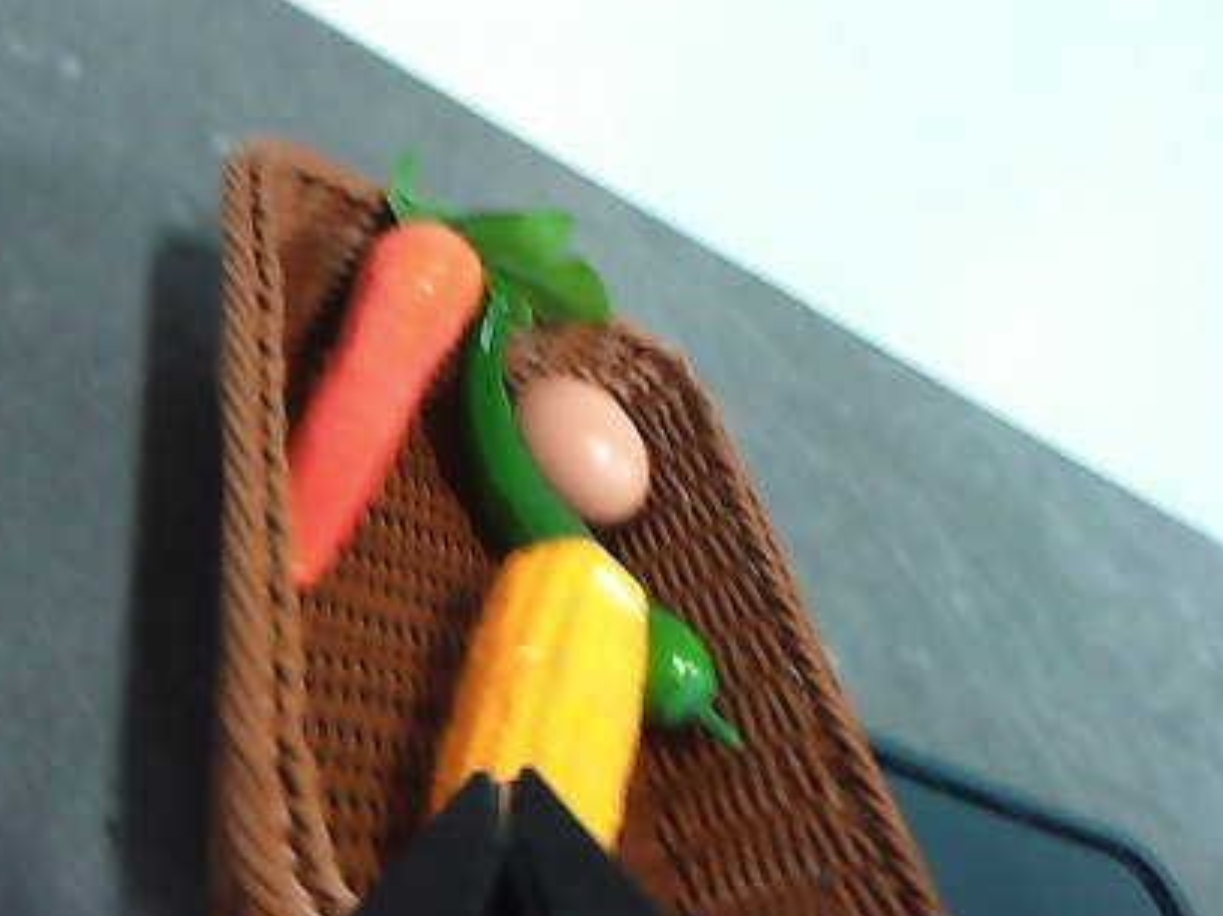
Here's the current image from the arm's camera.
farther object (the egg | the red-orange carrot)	the egg
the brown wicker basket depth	9.8 in
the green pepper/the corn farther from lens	the green pepper
